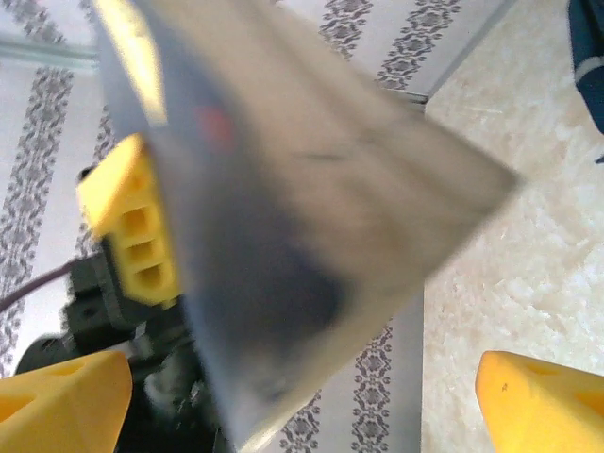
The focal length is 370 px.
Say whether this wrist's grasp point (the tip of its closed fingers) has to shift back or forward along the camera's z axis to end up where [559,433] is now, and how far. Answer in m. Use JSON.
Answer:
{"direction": "back", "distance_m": 0.027}

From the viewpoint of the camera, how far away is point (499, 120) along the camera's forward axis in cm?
50.2

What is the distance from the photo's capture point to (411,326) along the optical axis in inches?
28.59

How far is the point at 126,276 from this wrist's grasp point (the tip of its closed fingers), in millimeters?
82

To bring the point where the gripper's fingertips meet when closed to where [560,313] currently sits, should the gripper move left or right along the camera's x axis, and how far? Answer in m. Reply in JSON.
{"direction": "right", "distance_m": 0.259}

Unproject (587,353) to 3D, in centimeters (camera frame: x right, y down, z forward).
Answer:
(26.1, 11.3, 33.7)

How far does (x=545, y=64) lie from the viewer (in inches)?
16.63

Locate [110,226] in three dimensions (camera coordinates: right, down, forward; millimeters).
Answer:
(-68, -1, 131)

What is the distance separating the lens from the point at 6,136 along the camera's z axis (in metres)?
0.68

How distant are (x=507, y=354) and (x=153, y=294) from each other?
0.12 metres

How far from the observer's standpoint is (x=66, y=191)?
675mm

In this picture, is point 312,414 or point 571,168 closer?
point 571,168

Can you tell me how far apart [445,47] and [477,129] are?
18.2cm

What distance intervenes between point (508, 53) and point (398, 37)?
194 millimetres

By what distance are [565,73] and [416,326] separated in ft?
1.55

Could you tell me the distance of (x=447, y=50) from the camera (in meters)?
0.64

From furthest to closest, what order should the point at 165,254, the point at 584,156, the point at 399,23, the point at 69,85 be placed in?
the point at 69,85 → the point at 399,23 → the point at 584,156 → the point at 165,254

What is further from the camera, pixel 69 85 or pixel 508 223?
pixel 69 85

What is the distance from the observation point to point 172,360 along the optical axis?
0.18 metres

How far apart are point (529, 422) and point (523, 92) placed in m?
0.49

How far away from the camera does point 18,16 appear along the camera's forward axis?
0.64 m

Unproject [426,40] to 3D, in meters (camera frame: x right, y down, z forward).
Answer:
(0.210, -0.322, 0.623)

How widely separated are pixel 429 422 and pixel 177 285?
60.7 centimetres

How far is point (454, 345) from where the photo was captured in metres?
0.56

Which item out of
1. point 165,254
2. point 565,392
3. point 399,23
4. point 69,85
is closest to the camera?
point 565,392

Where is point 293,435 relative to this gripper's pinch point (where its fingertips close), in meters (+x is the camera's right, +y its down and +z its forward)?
(-0.017, 0.334, 0.570)
